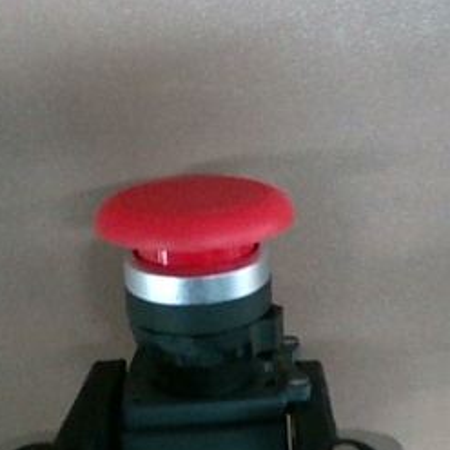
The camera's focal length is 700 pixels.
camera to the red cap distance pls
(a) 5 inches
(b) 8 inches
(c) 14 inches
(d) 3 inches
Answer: a
